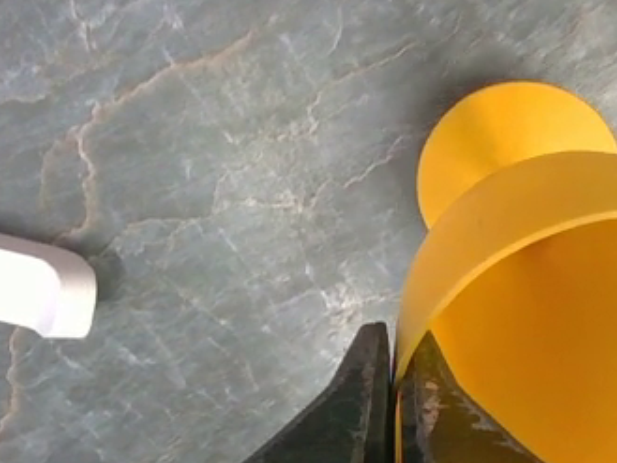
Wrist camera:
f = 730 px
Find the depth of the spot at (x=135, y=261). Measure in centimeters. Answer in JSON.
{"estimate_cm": 31.1}

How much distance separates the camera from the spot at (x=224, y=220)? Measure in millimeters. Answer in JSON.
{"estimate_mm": 302}

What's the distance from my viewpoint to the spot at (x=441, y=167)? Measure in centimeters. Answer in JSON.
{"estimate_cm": 25.7}

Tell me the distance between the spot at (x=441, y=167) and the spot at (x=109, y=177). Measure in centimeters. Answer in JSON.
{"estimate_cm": 13.3}

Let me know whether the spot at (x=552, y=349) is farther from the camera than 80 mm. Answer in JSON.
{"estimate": true}

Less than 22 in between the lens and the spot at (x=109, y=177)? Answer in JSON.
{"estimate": true}

